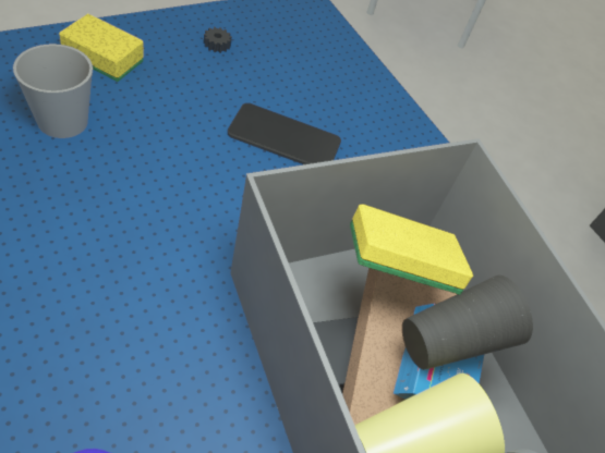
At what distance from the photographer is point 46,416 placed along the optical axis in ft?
1.881

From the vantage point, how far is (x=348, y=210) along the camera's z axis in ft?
2.202

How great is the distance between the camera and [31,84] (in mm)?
753

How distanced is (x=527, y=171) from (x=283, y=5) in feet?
4.270

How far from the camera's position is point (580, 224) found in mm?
1944

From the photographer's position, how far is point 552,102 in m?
2.307

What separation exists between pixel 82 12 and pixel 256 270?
72.44 inches

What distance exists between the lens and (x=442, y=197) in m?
0.722

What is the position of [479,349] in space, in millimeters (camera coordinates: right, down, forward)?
(158, 109, 543)

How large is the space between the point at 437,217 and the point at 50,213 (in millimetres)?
449

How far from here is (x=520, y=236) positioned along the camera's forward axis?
614 millimetres

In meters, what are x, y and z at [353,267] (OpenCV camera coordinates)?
(0.061, 0.049, 0.731)

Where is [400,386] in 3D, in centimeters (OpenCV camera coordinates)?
(9.1, 14.8, 56.8)

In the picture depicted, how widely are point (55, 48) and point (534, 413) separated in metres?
0.684

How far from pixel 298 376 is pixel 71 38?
0.570 metres

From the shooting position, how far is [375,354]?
23.53 inches

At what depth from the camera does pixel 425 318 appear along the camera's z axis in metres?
0.542
